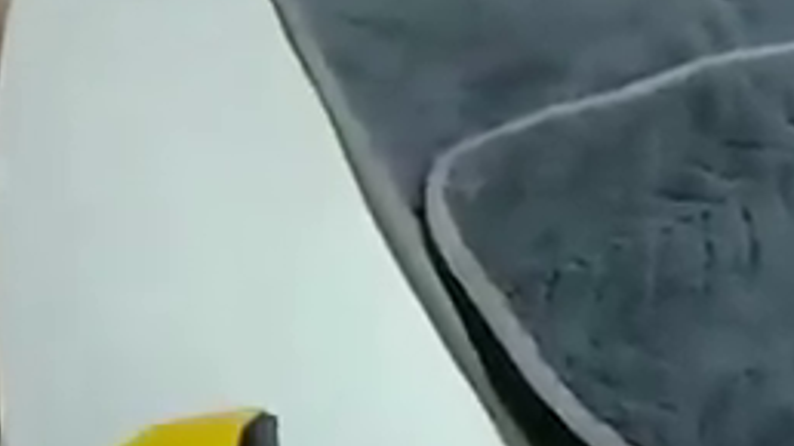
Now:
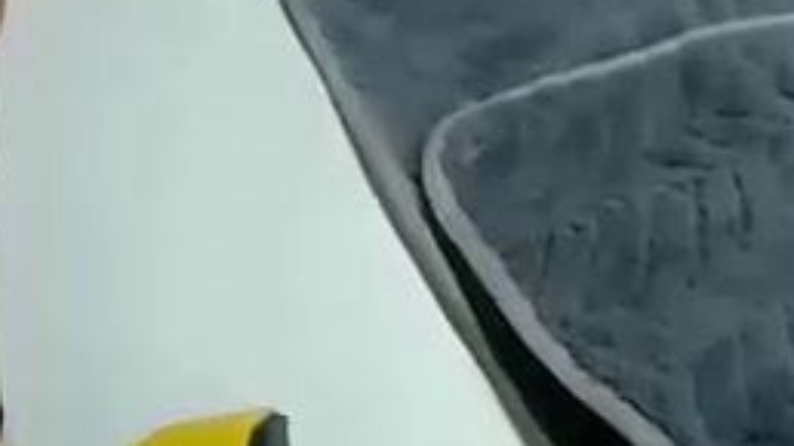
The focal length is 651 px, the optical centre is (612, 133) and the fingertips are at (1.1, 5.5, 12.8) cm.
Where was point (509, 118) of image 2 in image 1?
[514, 150]
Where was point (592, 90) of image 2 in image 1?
[598, 121]
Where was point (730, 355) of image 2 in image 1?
[735, 393]
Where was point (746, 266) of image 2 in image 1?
[752, 301]
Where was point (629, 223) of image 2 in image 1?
[635, 258]
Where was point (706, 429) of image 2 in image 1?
out of view
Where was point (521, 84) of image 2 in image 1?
[527, 114]
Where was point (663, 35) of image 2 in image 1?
[670, 64]
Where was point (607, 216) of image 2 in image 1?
[613, 252]
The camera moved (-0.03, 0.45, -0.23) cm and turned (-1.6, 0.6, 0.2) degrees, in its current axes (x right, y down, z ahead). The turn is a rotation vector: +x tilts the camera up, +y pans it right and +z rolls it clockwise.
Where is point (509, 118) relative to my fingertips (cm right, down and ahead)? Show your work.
Match in image 1: (514, 150)
Lens distortion: small
Corrected for the turn = (514, 150) rotated by (1.6, -0.6, -0.2) degrees = (507, 132)
Parallax in y = 132 − 118 = 14 px
Pixels from centre = 132 − 133 = -1 px
Depth = (focal length × move down − pixels from centre × move ahead) ÷ parallax = (651 × 0.45 − (-1) × (-0.23)) ÷ 14 = (292.95 − 0.23) ÷ 14 = 292.72 ÷ 14 = 20.9 cm
Right of the camera = (x − centre x) × depth ÷ focal length = (509 − 612) × 20.9 ÷ 651 = -3.3 cm
Down from the camera = (y − centre y) × depth ÷ focal length = (118 − 133) × 20.9 ÷ 651 = -0.5 cm
Offset = (right, down, depth) − fingertips = (-3.3, -0.5, 20.9) − (1.1, 5.5, 12.8) = (-4.4, -6.0, 8.1) cm
Between the fingers? no
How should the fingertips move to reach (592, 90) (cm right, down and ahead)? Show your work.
Match in image 1: (598, 121)
Lens distortion: small
Corrected for the turn = (598, 121) rotated by (1.6, -0.6, -0.2) degrees = (591, 103)
Parallax in y = 103 − 90 = 13 px
Pixels from centre = 103 − 133 = -30 px
Depth = (focal length × move down − pixels from centre × move ahead) ÷ parallax = (651 × 0.45 − (-30) × (-0.23)) ÷ 13 = (292.95 − 6.9) ÷ 13 = 286.05 ÷ 13 = 22.0 cm
Right of the camera = (x − centre x) × depth ÷ focal length = (592 − 612) × 22.0 ÷ 651 = -0.7 cm
Down from the camera = (y − centre y) × depth ÷ focal length = (90 − 133) × 22.0 ÷ 651 = -1.5 cm
Offset = (right, down, depth) − fingertips = (-0.7, -1.5, 22.0) − (1.1, 5.5, 12.8) = (-1.8, -7.0, 9.2) cm
Between the fingers? no
